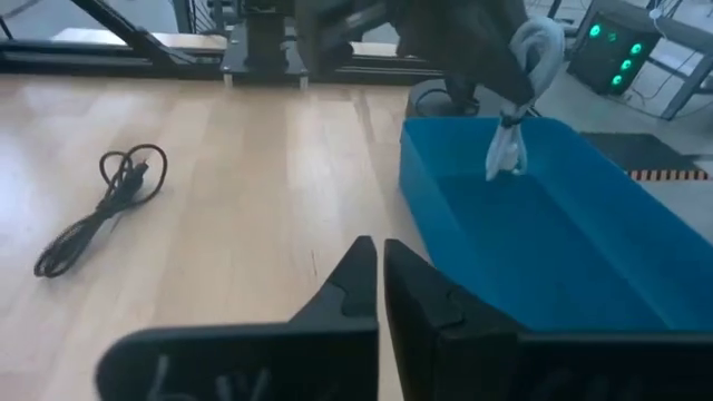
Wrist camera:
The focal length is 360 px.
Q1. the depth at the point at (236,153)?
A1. 39.8 centimetres.

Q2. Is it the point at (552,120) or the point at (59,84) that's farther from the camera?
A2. The point at (59,84).

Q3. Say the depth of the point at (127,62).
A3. 50.1 centimetres.

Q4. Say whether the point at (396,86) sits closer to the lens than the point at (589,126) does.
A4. Yes.

